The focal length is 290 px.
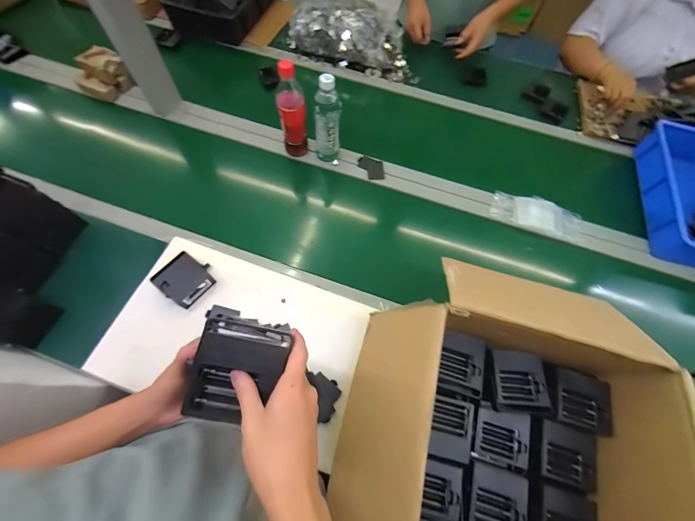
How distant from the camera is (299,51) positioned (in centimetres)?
101.9

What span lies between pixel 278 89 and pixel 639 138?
3.446 ft

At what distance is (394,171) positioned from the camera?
81.2 centimetres

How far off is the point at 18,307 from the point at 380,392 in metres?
0.680

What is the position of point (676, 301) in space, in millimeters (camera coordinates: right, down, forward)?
(862, 108, 771)

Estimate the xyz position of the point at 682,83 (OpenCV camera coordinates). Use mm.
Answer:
(1076, -571, 946)

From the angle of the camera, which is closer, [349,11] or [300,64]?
[349,11]

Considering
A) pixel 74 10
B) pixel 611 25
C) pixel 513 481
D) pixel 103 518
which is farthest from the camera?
pixel 74 10

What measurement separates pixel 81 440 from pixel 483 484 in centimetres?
54.2

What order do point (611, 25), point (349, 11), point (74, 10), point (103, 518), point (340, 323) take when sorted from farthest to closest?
point (74, 10)
point (611, 25)
point (349, 11)
point (340, 323)
point (103, 518)

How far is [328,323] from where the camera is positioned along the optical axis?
0.665 metres

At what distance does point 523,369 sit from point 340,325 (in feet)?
1.178

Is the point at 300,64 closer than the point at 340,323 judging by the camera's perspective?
No

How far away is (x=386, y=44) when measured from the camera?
100.1 centimetres

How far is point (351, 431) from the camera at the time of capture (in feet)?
1.470

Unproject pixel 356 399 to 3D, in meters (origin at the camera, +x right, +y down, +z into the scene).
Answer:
(0.014, 0.222, 0.470)

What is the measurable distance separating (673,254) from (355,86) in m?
1.042

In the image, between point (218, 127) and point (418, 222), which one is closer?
point (218, 127)

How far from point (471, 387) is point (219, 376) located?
1.226 feet

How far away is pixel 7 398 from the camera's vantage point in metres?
0.404

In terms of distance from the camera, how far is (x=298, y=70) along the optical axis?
1.027 meters

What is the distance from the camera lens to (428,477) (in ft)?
1.527

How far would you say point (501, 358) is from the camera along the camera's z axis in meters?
0.490
